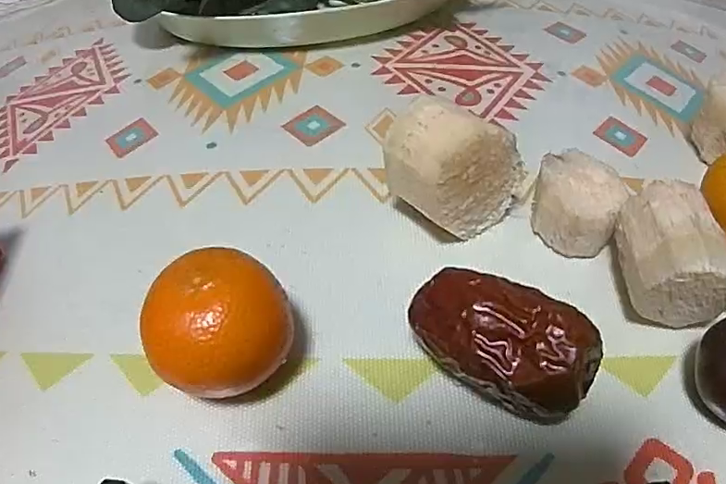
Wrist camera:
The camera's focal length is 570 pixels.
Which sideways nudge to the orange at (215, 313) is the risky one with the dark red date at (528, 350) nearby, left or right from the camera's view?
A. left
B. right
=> B. right
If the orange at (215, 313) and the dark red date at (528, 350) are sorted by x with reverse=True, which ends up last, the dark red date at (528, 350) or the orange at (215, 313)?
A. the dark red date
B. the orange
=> B. the orange
